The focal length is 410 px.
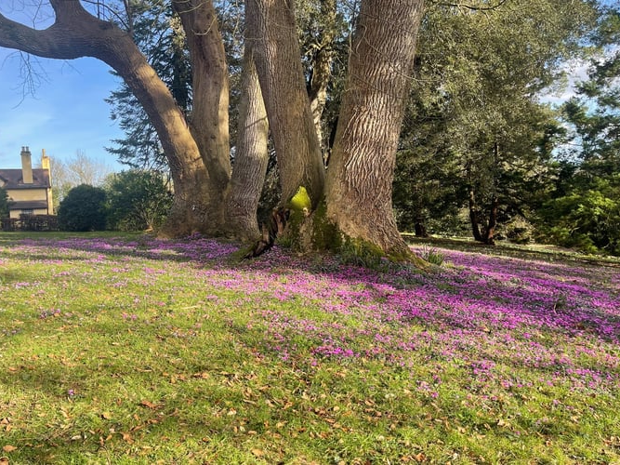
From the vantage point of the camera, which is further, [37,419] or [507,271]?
[507,271]

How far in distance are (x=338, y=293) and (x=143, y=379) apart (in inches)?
116

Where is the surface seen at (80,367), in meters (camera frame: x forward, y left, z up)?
(3.16, 1.81, -1.06)

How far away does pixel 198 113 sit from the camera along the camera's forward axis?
1294 centimetres

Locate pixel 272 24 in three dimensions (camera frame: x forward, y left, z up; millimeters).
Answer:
(7932, 731, 4058)

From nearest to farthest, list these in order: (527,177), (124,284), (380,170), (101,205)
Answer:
(124,284) < (380,170) < (527,177) < (101,205)

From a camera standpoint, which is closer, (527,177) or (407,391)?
(407,391)

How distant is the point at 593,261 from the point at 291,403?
14.6m

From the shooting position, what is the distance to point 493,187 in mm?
19505

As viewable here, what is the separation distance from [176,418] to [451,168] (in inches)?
781

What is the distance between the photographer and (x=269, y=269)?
6777 millimetres

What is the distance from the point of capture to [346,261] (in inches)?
261

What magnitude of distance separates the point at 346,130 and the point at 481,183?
46.9 ft

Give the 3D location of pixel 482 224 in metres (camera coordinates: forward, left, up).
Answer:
(24.00, -10.06, 0.46)

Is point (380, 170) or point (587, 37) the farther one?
point (587, 37)

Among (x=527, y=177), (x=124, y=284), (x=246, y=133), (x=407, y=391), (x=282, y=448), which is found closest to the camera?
(x=282, y=448)

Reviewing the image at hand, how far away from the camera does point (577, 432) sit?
2.77 metres

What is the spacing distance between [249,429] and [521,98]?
57.3ft

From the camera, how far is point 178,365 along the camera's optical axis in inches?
131

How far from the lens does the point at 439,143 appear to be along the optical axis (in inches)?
678

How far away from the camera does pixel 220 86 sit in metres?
12.9

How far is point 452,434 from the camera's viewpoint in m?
2.65

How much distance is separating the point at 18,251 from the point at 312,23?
37.8ft
